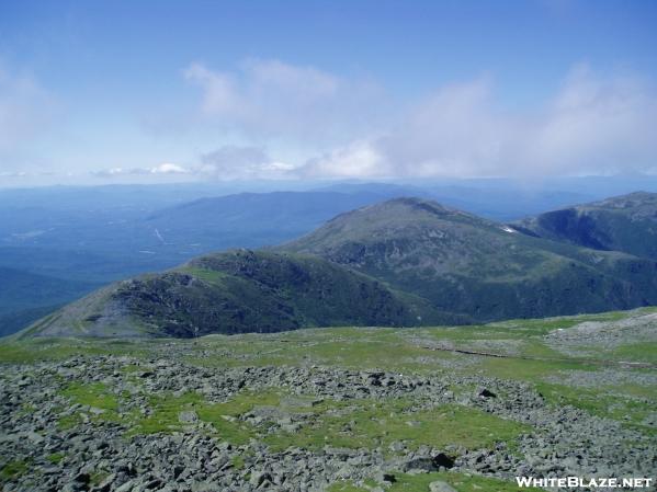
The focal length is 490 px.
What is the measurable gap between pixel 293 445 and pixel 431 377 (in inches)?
1103

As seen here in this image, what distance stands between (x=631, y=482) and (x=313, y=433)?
20.0 m

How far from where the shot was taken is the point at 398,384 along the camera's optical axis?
50.2m

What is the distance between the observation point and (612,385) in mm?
56020

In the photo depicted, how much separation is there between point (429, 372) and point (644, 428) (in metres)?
25.8

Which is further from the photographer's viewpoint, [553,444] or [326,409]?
[326,409]

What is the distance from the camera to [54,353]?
7088 cm

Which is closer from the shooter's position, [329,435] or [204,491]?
[204,491]

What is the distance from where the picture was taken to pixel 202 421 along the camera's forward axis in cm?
3673

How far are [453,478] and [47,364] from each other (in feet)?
154

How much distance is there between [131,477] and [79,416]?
1236cm

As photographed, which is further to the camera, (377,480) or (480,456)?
(480,456)

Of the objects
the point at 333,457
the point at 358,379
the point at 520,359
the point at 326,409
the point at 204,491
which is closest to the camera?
the point at 204,491

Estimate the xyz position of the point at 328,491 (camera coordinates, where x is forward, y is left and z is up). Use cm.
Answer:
(2575, 0, -1290)

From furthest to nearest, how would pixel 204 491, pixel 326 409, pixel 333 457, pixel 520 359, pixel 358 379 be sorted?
pixel 520 359 → pixel 358 379 → pixel 326 409 → pixel 333 457 → pixel 204 491

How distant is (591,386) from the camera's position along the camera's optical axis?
2191 inches

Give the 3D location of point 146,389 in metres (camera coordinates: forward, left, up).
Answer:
(44.63, 16.54, -13.09)

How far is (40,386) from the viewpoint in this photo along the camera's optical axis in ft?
145

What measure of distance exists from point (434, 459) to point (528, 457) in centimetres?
616

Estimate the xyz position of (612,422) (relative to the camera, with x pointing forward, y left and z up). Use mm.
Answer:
(41137, -23766, -14811)

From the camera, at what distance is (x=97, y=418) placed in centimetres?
3675

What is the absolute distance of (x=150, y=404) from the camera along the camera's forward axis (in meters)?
40.4

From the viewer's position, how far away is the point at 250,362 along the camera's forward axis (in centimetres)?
6954
